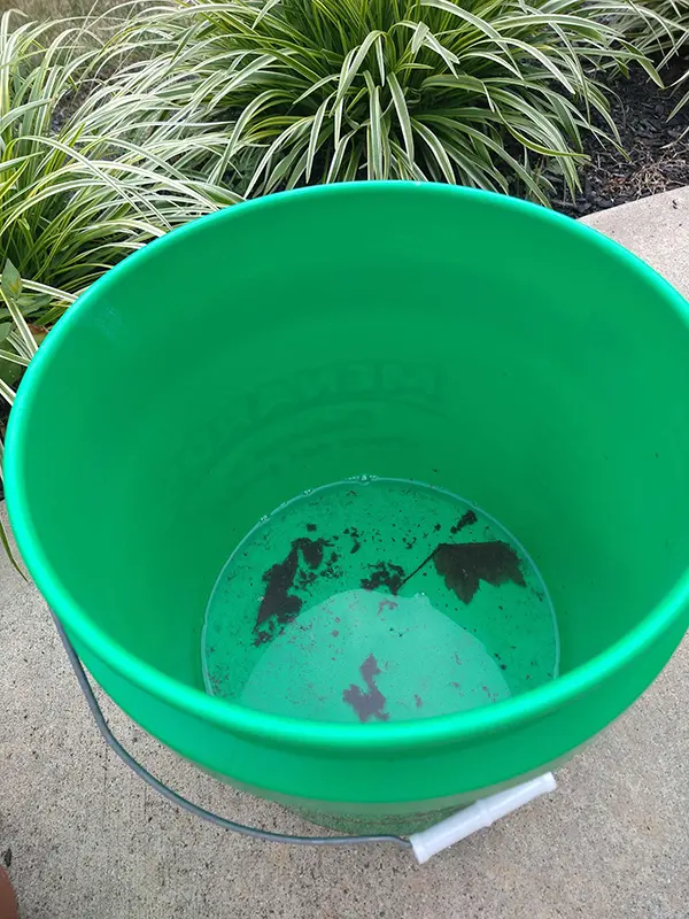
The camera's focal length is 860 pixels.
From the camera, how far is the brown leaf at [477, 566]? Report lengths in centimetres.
Approx. 65.1cm
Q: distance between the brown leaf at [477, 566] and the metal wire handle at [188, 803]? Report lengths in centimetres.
Approx. 30.9cm
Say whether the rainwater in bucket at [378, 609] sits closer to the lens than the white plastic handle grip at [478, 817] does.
No
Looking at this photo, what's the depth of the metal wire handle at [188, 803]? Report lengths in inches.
Approx. 16.2in
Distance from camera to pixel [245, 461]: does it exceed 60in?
No
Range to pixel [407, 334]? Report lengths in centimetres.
Approx. 59.2cm
